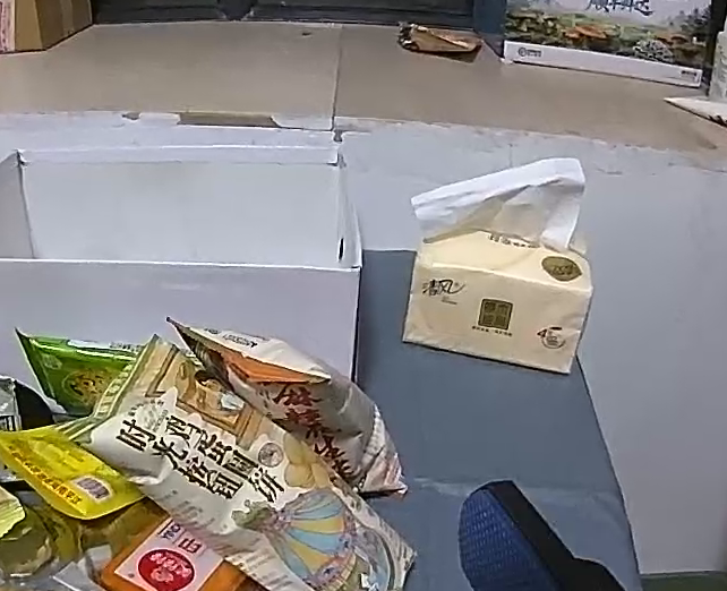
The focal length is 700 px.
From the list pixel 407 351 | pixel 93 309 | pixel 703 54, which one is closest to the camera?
pixel 93 309

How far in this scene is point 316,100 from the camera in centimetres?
65.9

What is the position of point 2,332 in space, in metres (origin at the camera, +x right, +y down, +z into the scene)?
(-0.227, 0.024, 0.398)

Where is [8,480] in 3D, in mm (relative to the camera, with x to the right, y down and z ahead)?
(-185, 102, 328)

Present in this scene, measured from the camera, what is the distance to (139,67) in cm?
77.1

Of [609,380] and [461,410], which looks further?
[609,380]

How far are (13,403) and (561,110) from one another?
588 millimetres

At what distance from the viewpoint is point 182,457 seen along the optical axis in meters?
0.274

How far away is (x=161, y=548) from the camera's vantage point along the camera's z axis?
306 millimetres

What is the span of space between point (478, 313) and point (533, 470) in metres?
0.128

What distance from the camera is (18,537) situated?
31.4cm

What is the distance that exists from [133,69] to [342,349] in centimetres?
52.9

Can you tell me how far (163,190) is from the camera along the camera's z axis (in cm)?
57.0

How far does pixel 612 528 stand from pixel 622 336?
357 mm

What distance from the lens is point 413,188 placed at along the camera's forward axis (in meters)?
0.643

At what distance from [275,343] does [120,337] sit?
15.0 cm

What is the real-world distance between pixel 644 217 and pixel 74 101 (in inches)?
23.01

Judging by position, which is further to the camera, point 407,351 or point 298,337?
point 407,351

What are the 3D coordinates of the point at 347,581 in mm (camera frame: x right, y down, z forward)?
(-2, 128, 299)

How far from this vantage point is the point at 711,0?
82.1cm

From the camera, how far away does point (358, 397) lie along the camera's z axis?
337mm

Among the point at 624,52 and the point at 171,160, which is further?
the point at 624,52

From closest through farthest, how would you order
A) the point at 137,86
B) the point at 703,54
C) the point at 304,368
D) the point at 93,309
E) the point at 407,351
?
the point at 304,368 < the point at 93,309 < the point at 407,351 < the point at 137,86 < the point at 703,54
